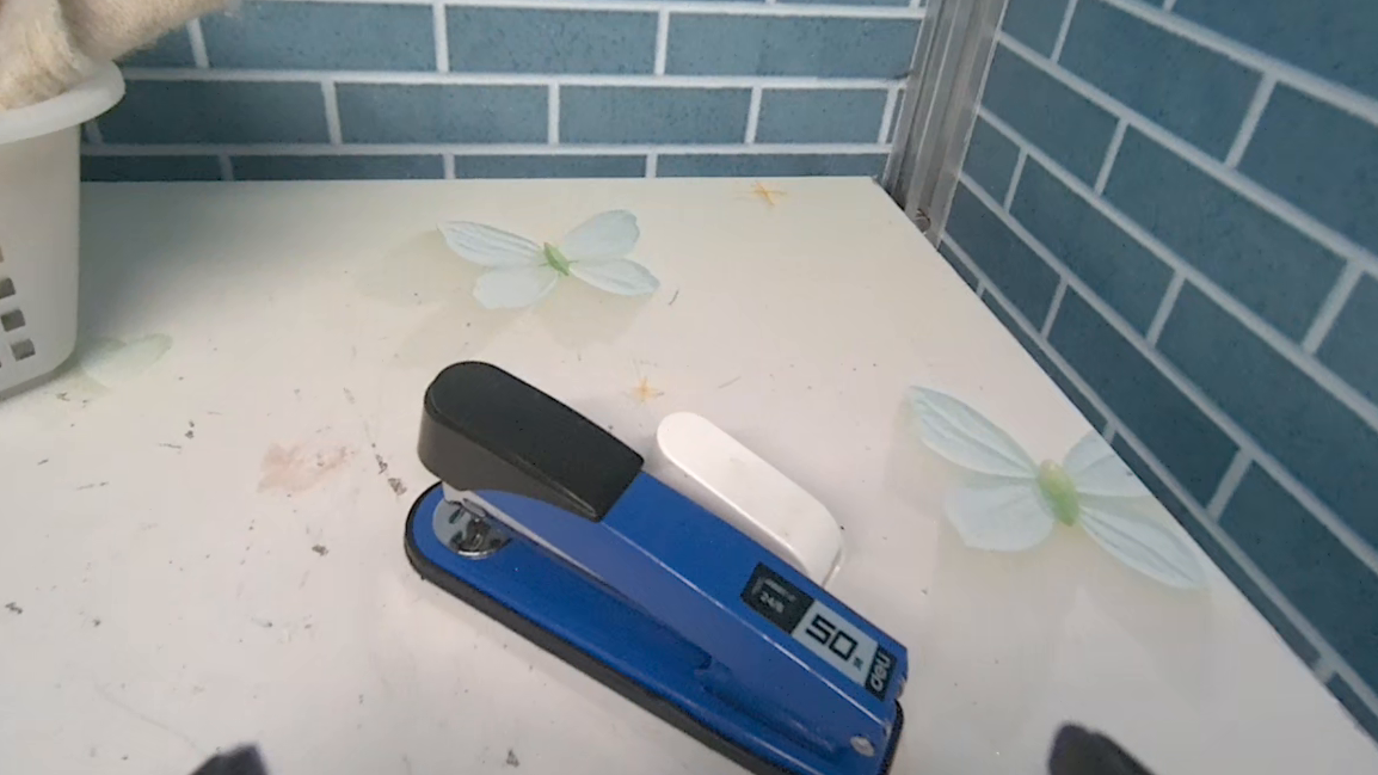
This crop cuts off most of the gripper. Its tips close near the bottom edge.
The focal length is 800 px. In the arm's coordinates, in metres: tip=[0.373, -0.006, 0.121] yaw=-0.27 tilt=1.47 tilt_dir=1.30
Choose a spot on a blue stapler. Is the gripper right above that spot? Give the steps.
Blue stapler: at (658, 577)
Where the gripper would land: below the image
Offset right in the image ≈ 0.009 m
Offset up in the image ≈ 0.082 m
Image right, in the arm's axes = (cos(yaw), sin(yaw)) = (cos(-0.27), sin(-0.27)) = (0.964, -0.267)
Image up, in the arm's axes = (-sin(yaw), cos(yaw)) = (0.267, 0.964)
Move = offset right × image right + offset up × image up = 0.009 × (0.964, -0.267) + 0.082 × (0.267, 0.964) = (0.031, 0.077) m
New position = tip + move = (0.373, -0.006) + (0.031, 0.077) = (0.404, 0.071) m
Distance to move = √(0.031² + 0.077²) = 0.083 m
Lined up (within 0.02 m)? 0.083 ≥ 0.02, so no
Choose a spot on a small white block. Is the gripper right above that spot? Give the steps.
Small white block: at (745, 493)
Where the gripper would land: below the image
Offset right in the image ≈ 0.036 m
Offset up in the image ≈ 0.118 m
Image right, in the arm's axes = (cos(yaw), sin(yaw)) = (cos(-0.27), sin(-0.27)) = (0.964, -0.267)
Image up, in the arm's axes = (-sin(yaw), cos(yaw)) = (0.267, 0.964)
Move = offset right × image right + offset up × image up = 0.036 × (0.964, -0.267) + 0.118 × (0.267, 0.964) = (0.066, 0.104) m
New position = tip + move = (0.373, -0.006) + (0.066, 0.104) = (0.439, 0.098) m
Distance to move = √(0.066² + 0.104²) = 0.123 m
Lined up (within 0.02 m)? 0.123 ≥ 0.02, so no
